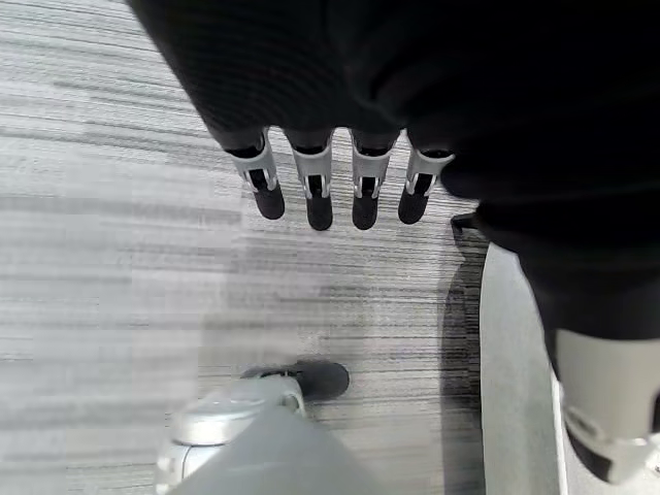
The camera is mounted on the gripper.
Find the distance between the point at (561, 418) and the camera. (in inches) 10.4 in, roughly.
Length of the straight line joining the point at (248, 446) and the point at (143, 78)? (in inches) It's about 23.3 in.
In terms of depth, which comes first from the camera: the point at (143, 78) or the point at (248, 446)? It looks like the point at (248, 446) is nearer.
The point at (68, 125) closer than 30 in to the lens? Yes.
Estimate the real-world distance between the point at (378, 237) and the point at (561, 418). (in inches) I get 14.8 in.
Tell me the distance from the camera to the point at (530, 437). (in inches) 11.8 in, roughly.
